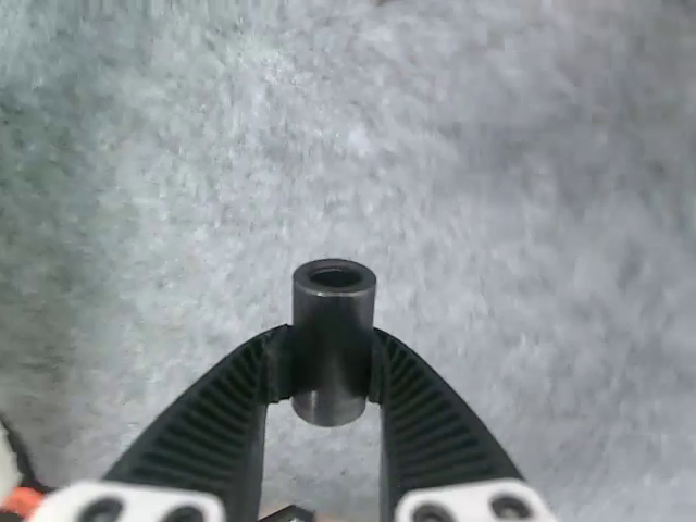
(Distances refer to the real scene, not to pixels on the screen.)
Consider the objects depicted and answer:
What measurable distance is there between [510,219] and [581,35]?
0.075 metres

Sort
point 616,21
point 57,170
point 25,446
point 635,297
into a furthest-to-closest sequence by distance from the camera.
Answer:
1. point 25,446
2. point 635,297
3. point 57,170
4. point 616,21

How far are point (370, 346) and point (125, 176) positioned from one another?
0.472 ft

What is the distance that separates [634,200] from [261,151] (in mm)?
160

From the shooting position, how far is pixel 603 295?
0.748 feet

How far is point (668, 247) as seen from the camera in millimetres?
219

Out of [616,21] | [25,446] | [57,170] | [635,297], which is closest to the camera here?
[616,21]

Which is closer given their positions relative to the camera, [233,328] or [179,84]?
[179,84]

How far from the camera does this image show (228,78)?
19.2 cm

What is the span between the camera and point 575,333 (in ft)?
0.773

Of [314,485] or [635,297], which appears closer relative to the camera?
[635,297]

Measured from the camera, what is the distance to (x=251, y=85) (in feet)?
0.634

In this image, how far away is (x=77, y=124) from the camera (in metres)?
0.199

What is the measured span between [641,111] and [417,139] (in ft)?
0.295

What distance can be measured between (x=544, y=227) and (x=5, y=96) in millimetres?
229

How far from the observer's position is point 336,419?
123 millimetres

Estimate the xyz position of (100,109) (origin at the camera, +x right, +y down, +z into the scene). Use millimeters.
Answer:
(-103, -61, 197)

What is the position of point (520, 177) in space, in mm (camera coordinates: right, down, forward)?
(68, -35, 207)

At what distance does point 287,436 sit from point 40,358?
0.419 ft

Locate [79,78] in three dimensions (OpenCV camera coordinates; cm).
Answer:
(-10.9, -7.1, 19.3)

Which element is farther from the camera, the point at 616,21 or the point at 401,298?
the point at 401,298

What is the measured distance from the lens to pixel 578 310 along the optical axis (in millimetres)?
231

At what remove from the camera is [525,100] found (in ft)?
0.642
